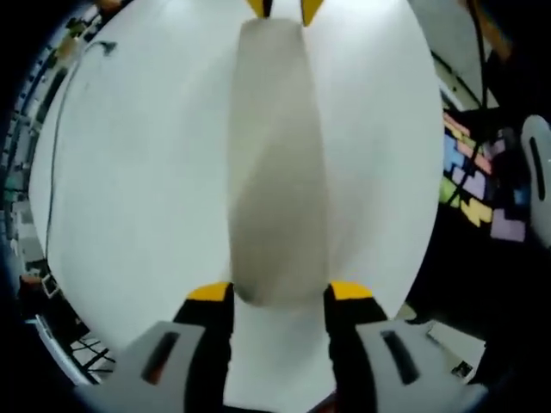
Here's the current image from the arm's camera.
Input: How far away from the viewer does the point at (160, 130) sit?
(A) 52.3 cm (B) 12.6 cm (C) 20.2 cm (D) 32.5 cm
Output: B
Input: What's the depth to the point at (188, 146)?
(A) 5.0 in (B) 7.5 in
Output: A
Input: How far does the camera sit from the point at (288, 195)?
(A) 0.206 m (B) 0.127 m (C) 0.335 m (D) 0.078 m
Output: B
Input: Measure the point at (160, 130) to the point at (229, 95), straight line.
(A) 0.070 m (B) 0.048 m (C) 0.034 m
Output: A
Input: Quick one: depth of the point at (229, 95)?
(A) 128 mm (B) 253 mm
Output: A
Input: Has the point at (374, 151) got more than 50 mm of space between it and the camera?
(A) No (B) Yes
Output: B
